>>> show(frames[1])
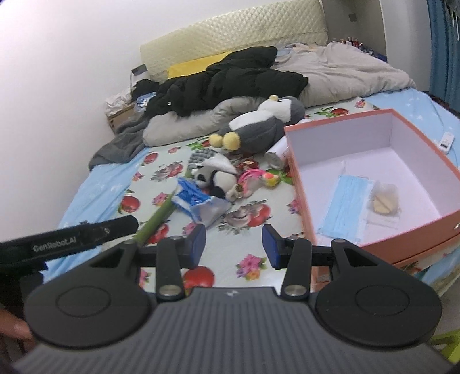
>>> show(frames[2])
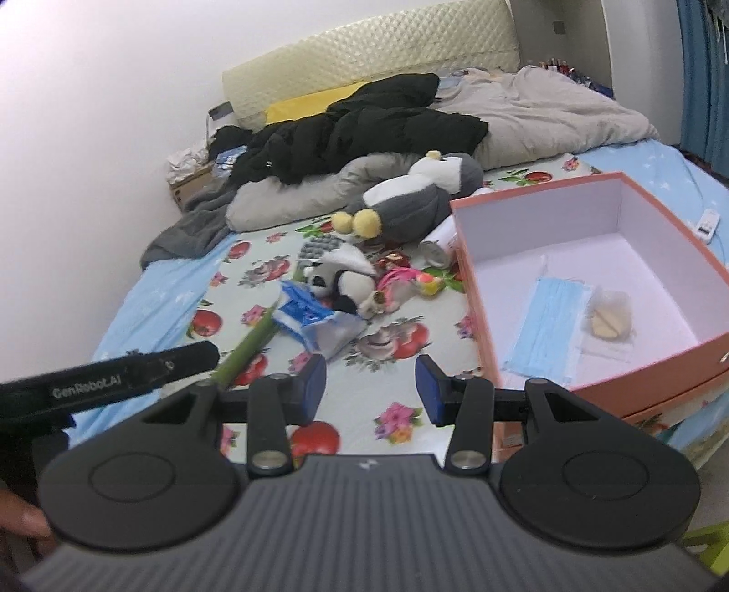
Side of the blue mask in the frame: right.
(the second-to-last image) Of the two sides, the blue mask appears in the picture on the right.
